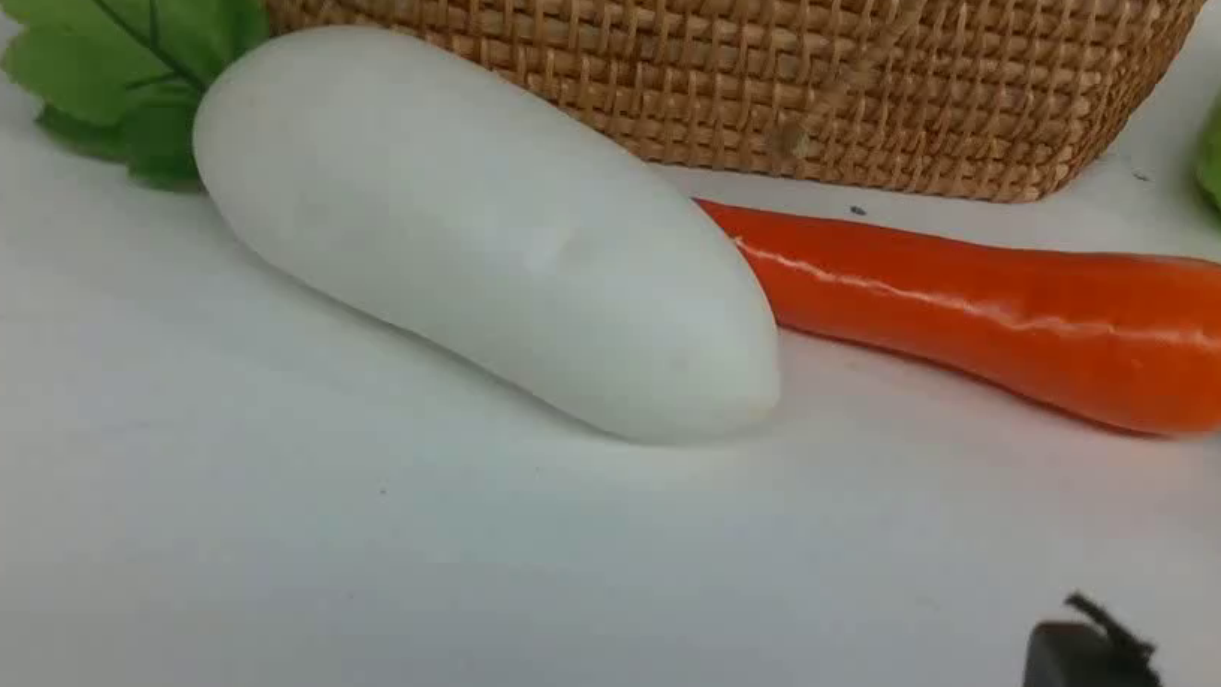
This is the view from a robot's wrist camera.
Query: Moving the white radish away from the photo's centre by pulling: which side is the puller on, right or left?
Result: Left
Query: Scanning this image left to right, as in English, would you reach the white radish before or after the centre?
Result: Before
